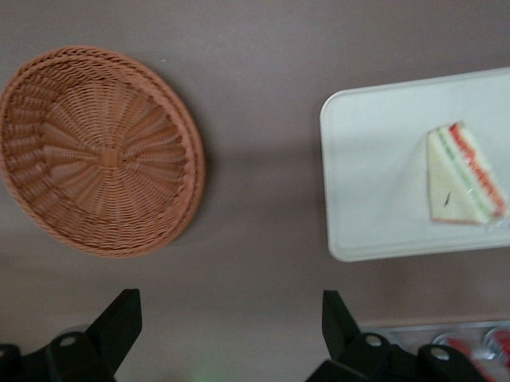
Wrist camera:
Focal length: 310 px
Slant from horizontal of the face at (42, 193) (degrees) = 57
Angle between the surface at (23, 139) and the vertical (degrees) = 32
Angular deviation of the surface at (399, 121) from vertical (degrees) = 90
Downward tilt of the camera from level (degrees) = 72
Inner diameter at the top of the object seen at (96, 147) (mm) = 272
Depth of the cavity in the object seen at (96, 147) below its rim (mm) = 47
